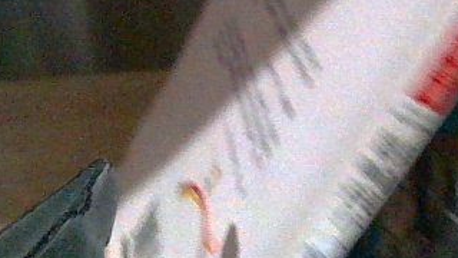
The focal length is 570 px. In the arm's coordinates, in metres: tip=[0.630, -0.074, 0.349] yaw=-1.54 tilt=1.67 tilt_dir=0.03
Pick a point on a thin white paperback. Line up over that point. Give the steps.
Thin white paperback: pixel (407, 45)
Going straight down, the gripper lands at: (341, 188)
Error right in the picture: about 0.011 m
Error up in the picture: about 0.012 m
Picture right, in the arm's axes = (cos(yaw), sin(yaw)) = (cos(-1.54), sin(-1.54)) = (0.031, -1.000)
Picture up, in the arm's axes = (-sin(yaw), cos(yaw)) = (1.000, 0.031)
Move = error right * picture right + error up * picture up = 0.011 * (0.031, -1.000) + 0.012 * (1.000, 0.031) = (0.012, -0.011) m
Goal = tip + move = (0.630, -0.074) + (0.012, -0.011) = (0.642, -0.085) m
Distance to move = sqrt(0.012^2 + (-0.011)^2) = 0.016 m
Lined up to begin with (within 0.02 m)? 0.016 < 0.02, so yes
